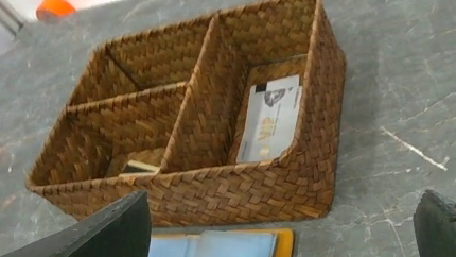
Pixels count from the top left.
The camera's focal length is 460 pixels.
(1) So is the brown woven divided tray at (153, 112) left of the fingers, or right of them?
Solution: Left, no doubt.
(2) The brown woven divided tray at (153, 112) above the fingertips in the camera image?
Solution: Yes.
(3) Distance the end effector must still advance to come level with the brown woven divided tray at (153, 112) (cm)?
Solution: About 21 centimeters, forward only.
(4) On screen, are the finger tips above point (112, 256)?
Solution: Yes.
